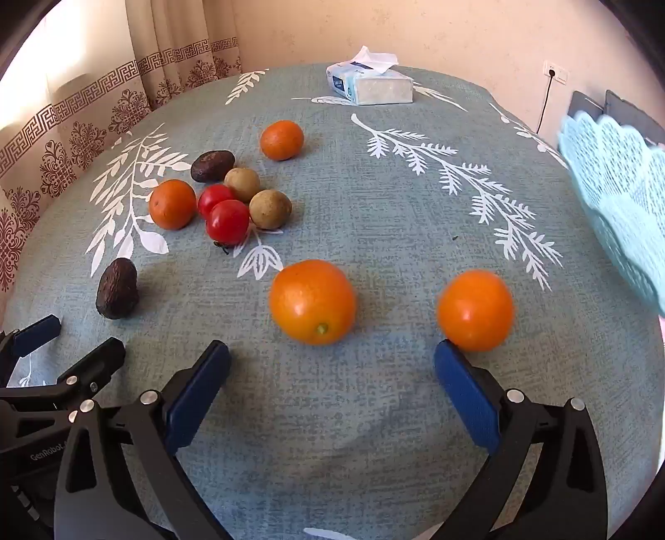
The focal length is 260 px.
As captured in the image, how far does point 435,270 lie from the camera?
13.7 cm

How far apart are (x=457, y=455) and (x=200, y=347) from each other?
0.130m

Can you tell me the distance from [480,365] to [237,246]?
155 mm

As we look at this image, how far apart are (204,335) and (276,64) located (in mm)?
1203

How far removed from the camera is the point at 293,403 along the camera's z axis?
0.319 ft

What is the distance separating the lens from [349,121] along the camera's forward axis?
0.842 ft

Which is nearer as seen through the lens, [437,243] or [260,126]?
[437,243]

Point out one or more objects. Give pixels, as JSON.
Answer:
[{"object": "basket", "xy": [619, 195]}]

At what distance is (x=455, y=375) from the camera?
0.083 meters

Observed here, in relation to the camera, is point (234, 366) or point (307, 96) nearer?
point (234, 366)

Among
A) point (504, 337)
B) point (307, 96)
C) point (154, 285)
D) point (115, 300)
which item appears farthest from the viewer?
point (307, 96)

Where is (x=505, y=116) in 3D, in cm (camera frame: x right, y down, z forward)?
(30.5, -27.0, 30.2)

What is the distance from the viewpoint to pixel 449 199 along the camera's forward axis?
0.173 m

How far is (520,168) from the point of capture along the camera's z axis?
0.203 metres

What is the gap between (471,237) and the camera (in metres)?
0.149

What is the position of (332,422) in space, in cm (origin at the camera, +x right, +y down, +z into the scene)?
(0.1, 6.0, 9.1)

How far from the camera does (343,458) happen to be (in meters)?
0.081

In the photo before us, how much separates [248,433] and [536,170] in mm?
343
